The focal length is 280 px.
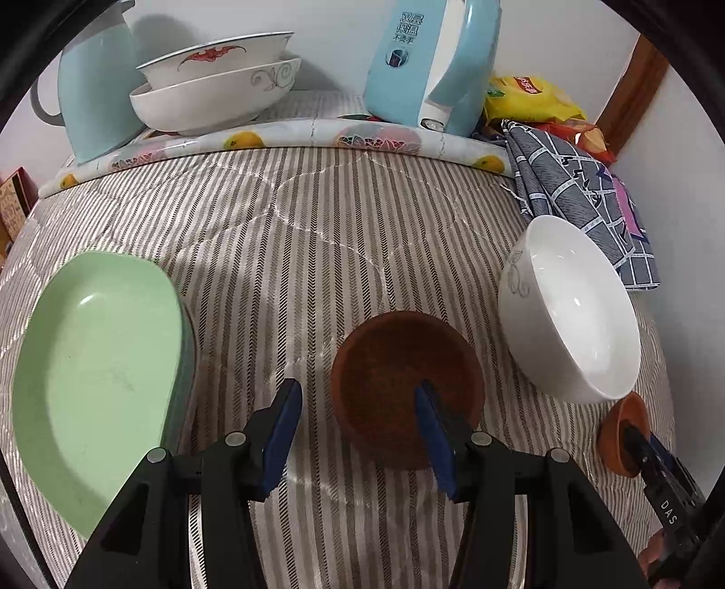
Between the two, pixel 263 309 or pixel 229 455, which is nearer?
pixel 229 455

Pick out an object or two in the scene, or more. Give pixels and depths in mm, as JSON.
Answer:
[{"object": "fruit-print mat", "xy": [290, 136], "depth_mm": 206}, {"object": "striped cloth", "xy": [295, 236], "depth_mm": 175}]

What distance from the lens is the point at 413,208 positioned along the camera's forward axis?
0.671ft

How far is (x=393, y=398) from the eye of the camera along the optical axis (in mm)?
125

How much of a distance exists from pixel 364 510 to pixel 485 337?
0.408 feet

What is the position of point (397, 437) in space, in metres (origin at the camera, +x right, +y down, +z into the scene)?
(0.017, 0.053, 0.112)

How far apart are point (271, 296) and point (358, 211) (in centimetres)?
9.1

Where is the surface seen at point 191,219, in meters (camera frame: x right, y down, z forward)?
(-0.123, -0.071, 0.171)

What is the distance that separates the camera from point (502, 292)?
5.64 inches

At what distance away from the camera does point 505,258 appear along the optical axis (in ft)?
0.65

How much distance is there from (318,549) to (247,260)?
17.0cm

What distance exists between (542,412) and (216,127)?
35.9cm

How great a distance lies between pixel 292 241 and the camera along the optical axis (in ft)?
0.57

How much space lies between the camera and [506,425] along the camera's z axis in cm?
14.1

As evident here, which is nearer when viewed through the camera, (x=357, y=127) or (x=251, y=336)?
(x=251, y=336)

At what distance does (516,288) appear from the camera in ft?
0.41

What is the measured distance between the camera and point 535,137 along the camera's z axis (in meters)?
0.19

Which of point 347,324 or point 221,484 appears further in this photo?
point 347,324
